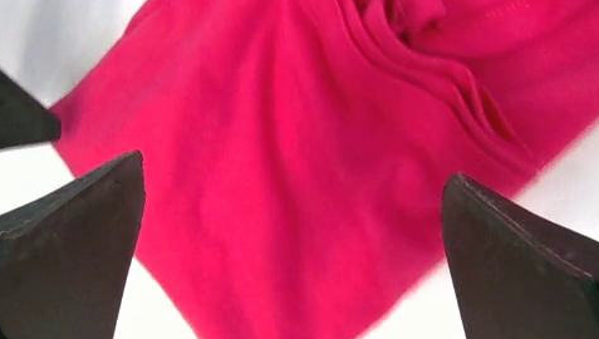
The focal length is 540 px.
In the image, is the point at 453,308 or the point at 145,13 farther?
the point at 145,13

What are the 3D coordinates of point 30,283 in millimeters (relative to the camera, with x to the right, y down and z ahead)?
(-44, 19, 91)

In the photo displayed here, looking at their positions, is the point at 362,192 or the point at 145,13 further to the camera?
the point at 145,13

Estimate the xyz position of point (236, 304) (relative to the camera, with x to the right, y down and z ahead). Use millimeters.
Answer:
(-32, 68, 283)

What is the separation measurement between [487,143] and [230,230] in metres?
0.133

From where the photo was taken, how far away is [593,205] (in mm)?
241

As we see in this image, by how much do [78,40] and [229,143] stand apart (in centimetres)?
12.3

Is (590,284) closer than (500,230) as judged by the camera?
Yes

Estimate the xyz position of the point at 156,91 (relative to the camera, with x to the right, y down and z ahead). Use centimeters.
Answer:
(-7.6, -4.2, 28.6)

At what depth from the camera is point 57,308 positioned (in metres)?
0.101

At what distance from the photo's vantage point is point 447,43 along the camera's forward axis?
9.54 inches

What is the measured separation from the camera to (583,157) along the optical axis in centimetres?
24.2

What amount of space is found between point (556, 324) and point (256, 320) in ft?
0.688

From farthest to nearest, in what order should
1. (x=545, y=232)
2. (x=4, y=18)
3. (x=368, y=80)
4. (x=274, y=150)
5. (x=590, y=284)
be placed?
(x=4, y=18) > (x=274, y=150) > (x=368, y=80) > (x=545, y=232) > (x=590, y=284)

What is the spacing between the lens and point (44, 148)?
325 millimetres

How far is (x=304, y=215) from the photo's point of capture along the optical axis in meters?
0.270

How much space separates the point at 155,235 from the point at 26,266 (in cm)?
19.9

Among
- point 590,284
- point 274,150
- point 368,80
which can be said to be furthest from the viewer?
point 274,150

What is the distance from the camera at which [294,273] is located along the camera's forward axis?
27.2cm

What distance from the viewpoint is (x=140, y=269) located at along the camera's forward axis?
30.2 cm

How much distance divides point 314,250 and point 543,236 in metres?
0.179

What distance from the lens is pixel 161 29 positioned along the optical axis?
0.289 m

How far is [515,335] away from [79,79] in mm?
289
